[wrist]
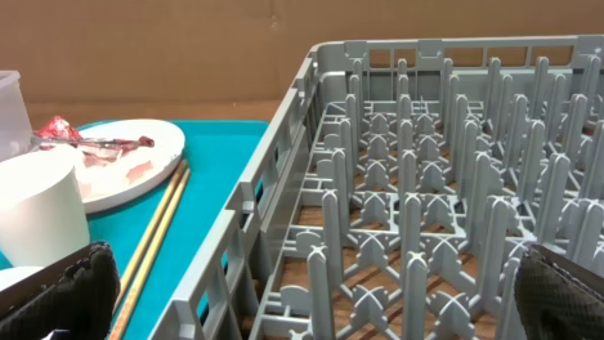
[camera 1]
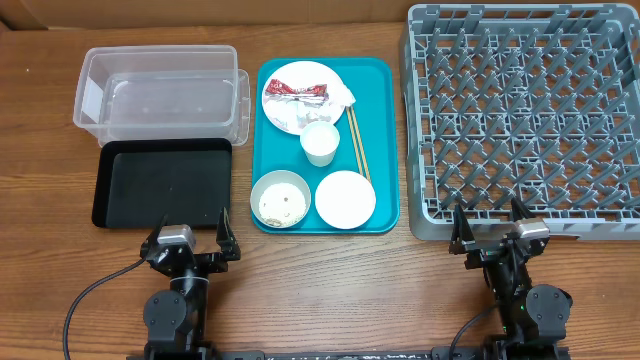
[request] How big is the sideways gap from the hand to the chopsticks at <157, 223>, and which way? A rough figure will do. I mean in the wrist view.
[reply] 15 centimetres left
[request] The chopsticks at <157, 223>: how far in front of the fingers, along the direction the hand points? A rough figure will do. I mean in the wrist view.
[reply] about 24 centimetres
